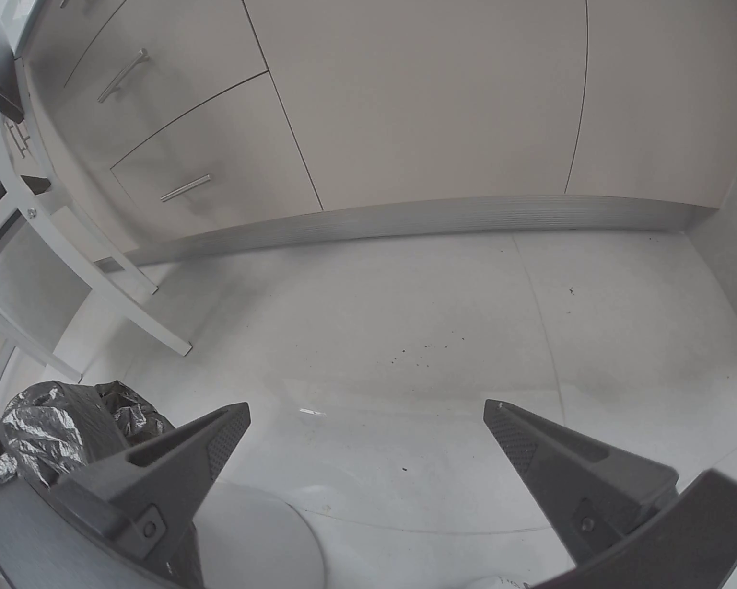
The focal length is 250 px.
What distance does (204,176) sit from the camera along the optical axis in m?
0.330

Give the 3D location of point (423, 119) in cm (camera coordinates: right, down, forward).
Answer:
(6.9, -21.2, 25.8)

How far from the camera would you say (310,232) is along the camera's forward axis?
20.20 inches

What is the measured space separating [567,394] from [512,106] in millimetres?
354

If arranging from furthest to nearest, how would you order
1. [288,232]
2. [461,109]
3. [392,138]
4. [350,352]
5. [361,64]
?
1. [288,232]
2. [350,352]
3. [392,138]
4. [461,109]
5. [361,64]

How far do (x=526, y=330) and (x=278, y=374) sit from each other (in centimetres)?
36.3

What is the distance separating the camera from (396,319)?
0.370 m

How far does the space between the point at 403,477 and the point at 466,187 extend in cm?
37.9

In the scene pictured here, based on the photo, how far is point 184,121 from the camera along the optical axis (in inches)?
10.70

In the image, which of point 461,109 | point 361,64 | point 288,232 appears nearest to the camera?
point 361,64

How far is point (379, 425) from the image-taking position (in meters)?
0.281

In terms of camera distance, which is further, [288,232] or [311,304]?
[288,232]

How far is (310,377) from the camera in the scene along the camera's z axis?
1.113ft

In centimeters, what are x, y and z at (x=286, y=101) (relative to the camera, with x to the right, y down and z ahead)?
(-10.3, -24.6, 25.4)

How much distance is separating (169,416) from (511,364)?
1.780ft

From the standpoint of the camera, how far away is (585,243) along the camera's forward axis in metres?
0.372

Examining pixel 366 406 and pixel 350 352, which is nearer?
pixel 366 406

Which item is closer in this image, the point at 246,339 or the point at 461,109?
the point at 461,109

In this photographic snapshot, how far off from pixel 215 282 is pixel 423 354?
494mm

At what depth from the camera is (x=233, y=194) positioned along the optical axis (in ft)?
1.254

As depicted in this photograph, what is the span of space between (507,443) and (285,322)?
387mm

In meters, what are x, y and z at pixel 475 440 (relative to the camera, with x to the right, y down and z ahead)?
(0.121, 0.166, 0.247)

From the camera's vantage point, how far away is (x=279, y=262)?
52.0 cm
